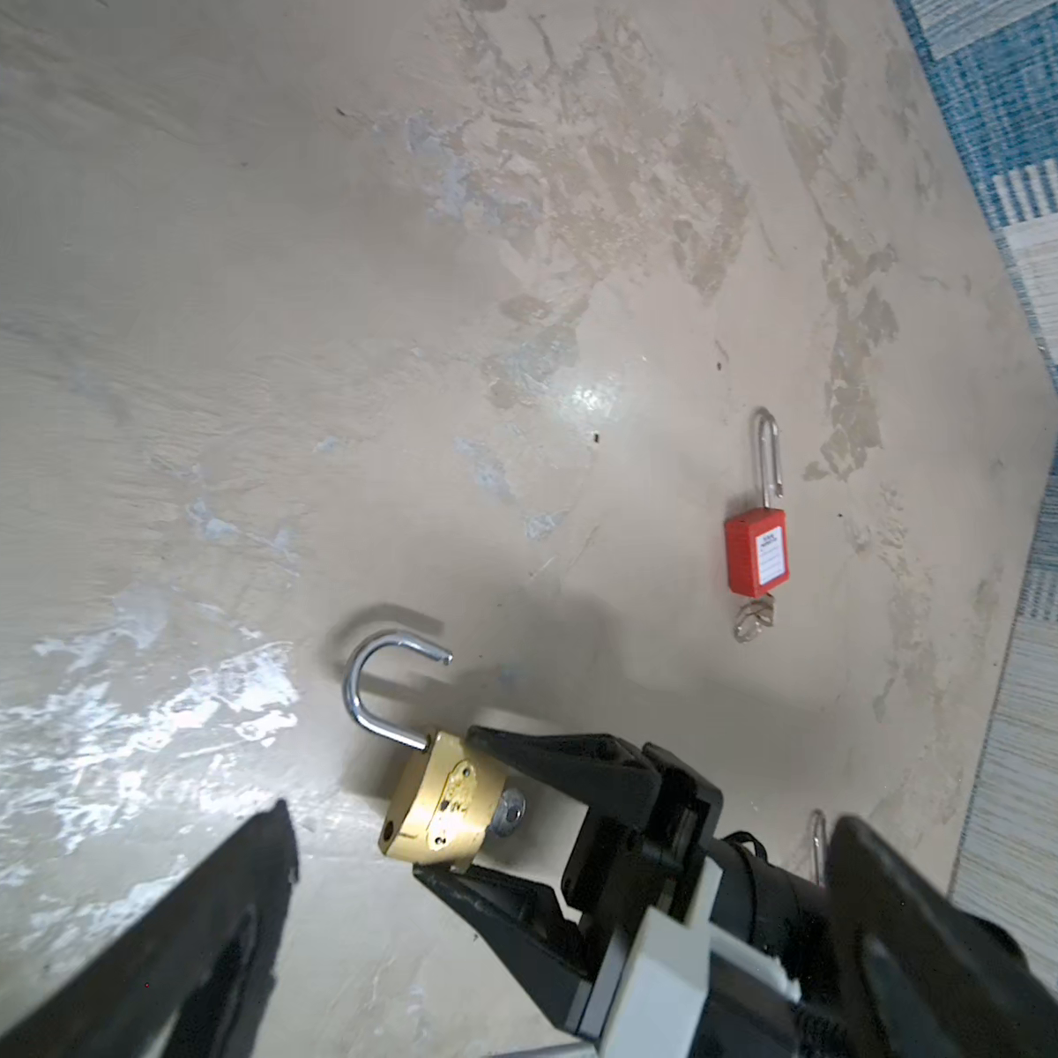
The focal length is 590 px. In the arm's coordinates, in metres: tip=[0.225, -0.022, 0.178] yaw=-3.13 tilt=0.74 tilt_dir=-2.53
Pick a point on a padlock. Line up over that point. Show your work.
Padlock: pixel (755, 534)
Where the gripper would land: (286, 625)
Error right in the image ≈ 0.267 m
Error up in the image ≈ 0.017 m
Image right, in the arm's axes = (cos(yaw), sin(yaw)) = (cos(-3.13), sin(-3.13)) = (-1.000, -0.012)
Image up, in the arm's axes = (-sin(yaw), cos(yaw)) = (0.012, -1.000)
Move = error right × image right + error up × image up = 0.267 × (-1.000, -0.012) + 0.017 × (0.012, -1.000) = (-0.267, -0.020) m
Goal = tip + move = (0.225, -0.022) + (-0.267, -0.020) = (-0.042, -0.042) m
Distance to move = √((-0.267)² + (-0.020)²) = 0.268 m
Already lined up (within 0.02 m)? 0.268 ≥ 0.02, so no
